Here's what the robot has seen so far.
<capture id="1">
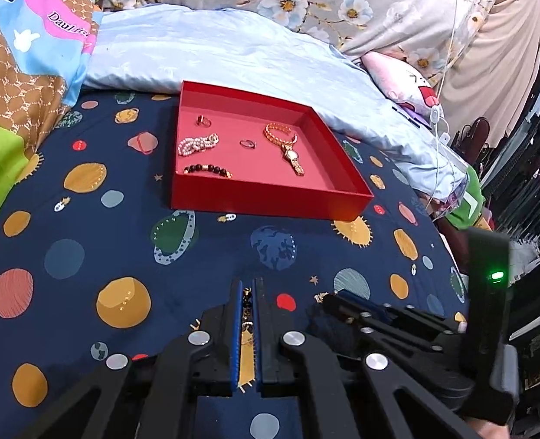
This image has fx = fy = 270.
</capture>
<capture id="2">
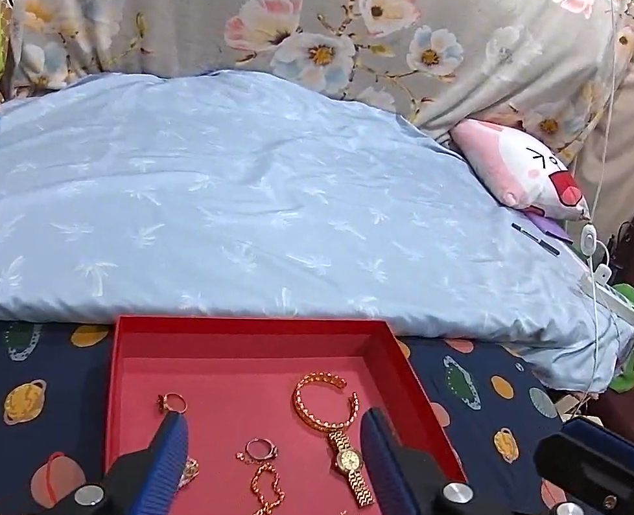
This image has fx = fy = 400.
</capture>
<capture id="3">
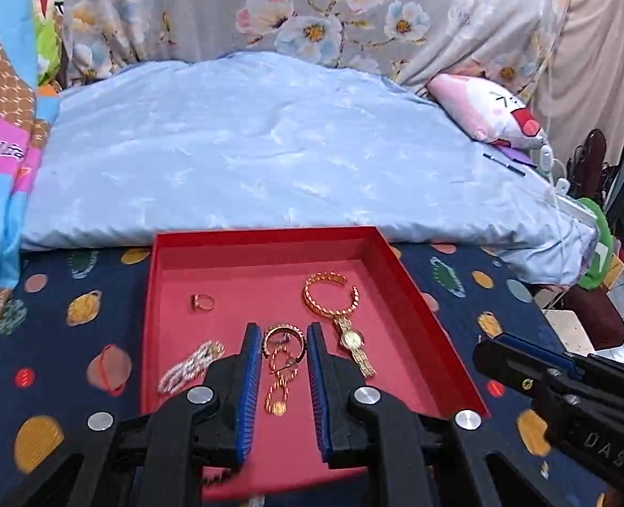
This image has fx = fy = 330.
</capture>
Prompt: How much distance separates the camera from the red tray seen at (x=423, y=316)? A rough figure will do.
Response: ~0.29 m

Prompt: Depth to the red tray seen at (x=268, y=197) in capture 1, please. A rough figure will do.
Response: ~0.28 m

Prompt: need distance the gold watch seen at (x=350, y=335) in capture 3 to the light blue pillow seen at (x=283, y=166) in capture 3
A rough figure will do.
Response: ~0.28 m

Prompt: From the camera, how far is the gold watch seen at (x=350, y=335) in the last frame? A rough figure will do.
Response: ~0.30 m

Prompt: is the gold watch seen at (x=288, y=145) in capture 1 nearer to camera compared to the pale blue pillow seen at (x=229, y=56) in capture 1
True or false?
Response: true

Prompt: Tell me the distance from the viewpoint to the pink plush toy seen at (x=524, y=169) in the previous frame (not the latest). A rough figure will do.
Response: ~0.95 m

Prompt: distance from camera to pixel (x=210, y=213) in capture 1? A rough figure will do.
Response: ~0.28 m

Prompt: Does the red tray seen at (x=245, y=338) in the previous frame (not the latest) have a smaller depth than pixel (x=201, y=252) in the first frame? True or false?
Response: false

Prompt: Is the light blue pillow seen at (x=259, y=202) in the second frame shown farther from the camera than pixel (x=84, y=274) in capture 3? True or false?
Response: true

